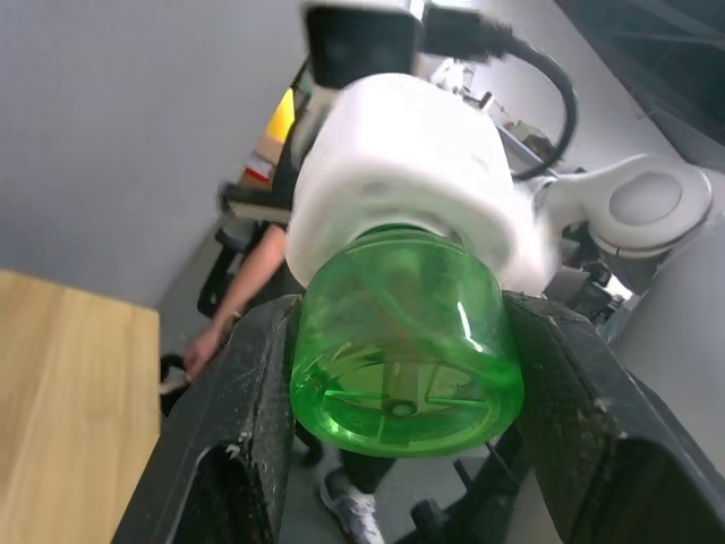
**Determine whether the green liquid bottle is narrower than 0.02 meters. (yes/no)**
no

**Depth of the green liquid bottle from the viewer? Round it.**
roughly 0.08 meters

